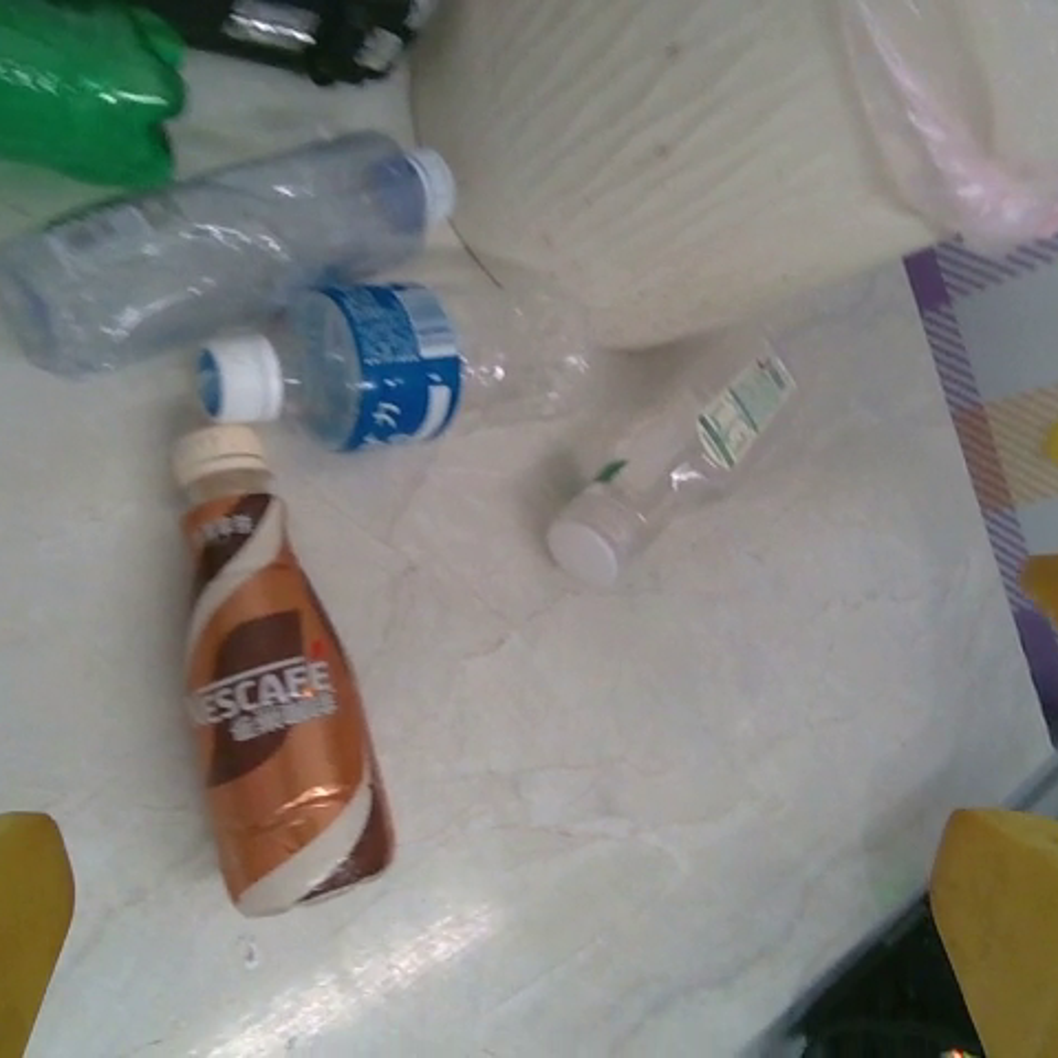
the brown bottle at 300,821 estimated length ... 160 mm.
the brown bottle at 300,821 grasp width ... 51 mm.
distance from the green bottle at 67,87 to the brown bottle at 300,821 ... 246 mm.
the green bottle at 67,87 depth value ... 276 mm.
